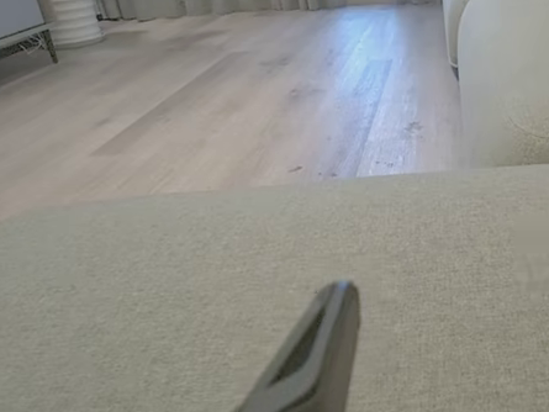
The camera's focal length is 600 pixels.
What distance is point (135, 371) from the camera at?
27.8 centimetres

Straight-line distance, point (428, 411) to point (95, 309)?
18.7 centimetres

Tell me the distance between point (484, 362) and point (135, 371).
14.7 centimetres

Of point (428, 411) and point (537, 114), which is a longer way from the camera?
point (537, 114)

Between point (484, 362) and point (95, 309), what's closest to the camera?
point (484, 362)

